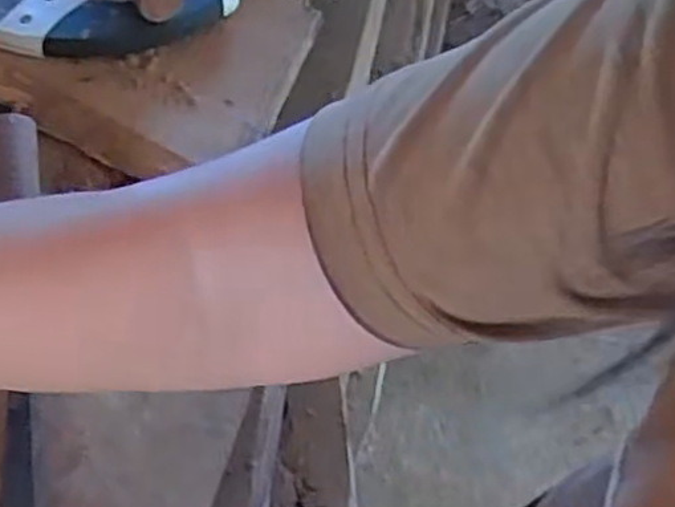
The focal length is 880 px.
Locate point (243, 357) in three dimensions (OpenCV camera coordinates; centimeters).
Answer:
(-3.1, 3.3, 28.4)

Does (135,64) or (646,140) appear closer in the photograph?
(646,140)

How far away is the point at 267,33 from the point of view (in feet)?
1.993

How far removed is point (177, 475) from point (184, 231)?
221 mm

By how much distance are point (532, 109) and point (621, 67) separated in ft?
0.072

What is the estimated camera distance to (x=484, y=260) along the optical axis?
9.99 inches

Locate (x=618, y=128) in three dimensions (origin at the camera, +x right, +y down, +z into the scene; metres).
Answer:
(0.064, -0.031, 0.232)

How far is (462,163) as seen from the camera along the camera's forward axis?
0.801ft

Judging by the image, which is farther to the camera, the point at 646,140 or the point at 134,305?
the point at 134,305

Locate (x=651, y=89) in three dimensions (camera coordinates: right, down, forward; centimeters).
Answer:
(7.0, -3.9, 22.7)

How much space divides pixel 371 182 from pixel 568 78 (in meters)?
0.055

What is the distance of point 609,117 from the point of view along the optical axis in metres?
0.233

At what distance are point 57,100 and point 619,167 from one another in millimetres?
421

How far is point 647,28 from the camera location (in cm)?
22.8

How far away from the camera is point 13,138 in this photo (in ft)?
1.595

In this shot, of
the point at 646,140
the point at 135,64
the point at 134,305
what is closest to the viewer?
the point at 646,140

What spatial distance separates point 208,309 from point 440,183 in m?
0.082

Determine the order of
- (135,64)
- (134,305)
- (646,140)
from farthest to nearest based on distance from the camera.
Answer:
(135,64)
(134,305)
(646,140)

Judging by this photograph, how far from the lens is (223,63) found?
586mm

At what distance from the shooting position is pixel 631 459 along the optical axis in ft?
1.118

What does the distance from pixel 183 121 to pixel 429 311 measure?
1.109ft

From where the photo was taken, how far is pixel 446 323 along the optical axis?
0.264 metres
